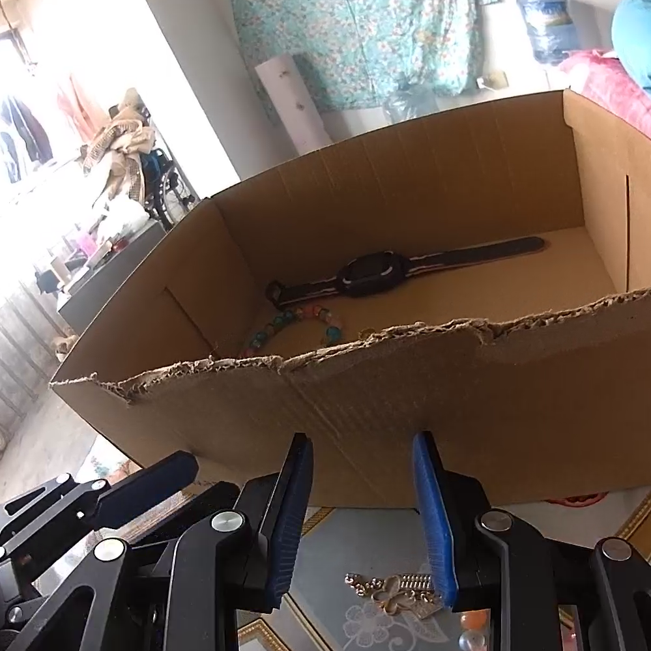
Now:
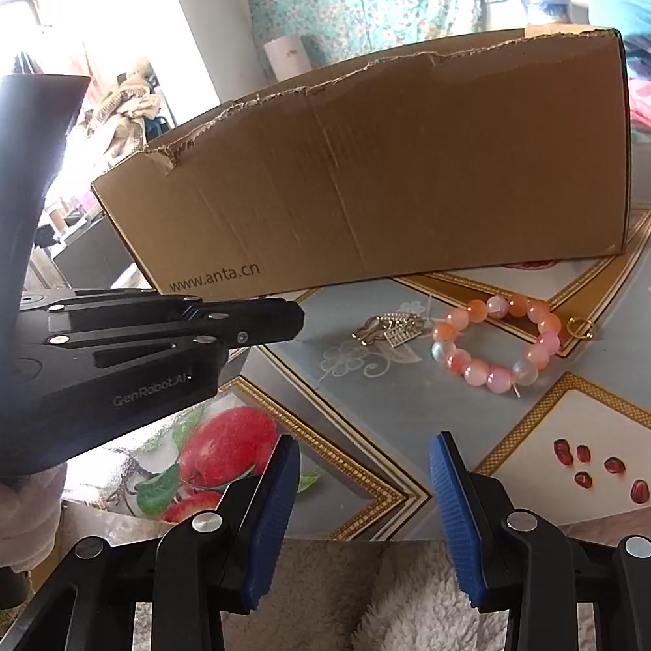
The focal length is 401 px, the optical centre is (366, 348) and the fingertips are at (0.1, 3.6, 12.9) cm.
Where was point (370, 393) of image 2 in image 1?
out of view
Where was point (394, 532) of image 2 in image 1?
out of view
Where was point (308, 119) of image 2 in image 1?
[290, 394]
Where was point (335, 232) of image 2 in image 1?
[341, 479]
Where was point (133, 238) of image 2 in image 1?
[111, 436]
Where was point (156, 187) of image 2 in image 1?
[120, 411]
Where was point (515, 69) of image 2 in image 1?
[611, 339]
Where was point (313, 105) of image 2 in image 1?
[293, 382]
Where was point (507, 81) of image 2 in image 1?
[595, 350]
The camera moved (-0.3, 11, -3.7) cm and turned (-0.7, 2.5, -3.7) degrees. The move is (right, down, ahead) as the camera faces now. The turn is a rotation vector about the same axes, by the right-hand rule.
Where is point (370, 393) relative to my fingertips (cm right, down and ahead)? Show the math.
In image 1: out of view, so can't triangulate
Depth by eye ≈ 15.9 cm
Right of the camera = (x − centre x) × depth / focal length = (370 − 366) × 15.9 / 401 = 0.2 cm
Down from the camera = (y − centre y) × depth / focal length = (393 − 348) × 15.9 / 401 = 1.8 cm
Offset = (right, down, depth) − fingertips = (0.2, 1.8, 15.9) − (0.1, 3.6, 12.9) = (0.1, -1.8, 3.0) cm
Between the fingers? no
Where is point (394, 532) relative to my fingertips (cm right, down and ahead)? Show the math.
In image 1: out of view, so can't triangulate
Depth by eye ≈ 11.6 cm
Right of the camera ≈ 0.9 cm
Down from the camera ≈ 5.8 cm
Offset = (right, down, depth) − fingertips = (0.9, 5.8, 11.6) − (0.1, 3.6, 12.9) = (0.8, 2.2, -1.3) cm
Between the fingers? maybe
